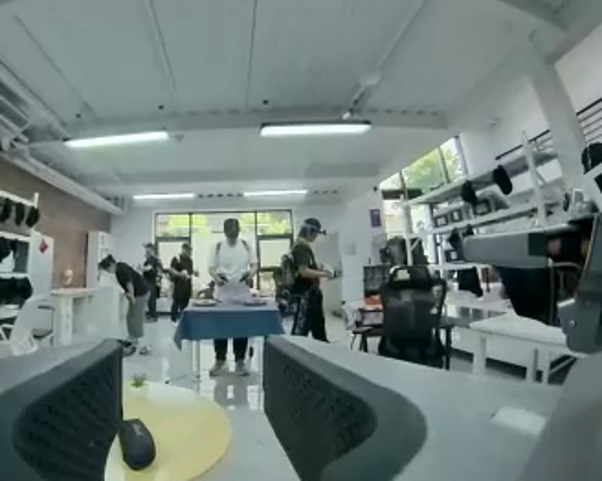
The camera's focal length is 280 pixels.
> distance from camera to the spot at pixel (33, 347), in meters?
Approximately 1.580 meters
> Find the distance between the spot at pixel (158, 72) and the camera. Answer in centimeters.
Approximately 205.7 centimeters
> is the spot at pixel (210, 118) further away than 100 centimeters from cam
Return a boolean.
True
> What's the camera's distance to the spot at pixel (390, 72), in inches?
Approximately 105.7 inches
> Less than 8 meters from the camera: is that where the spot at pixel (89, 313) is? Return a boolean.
True
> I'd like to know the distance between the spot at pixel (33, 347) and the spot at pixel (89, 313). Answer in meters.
Approximately 2.991 meters
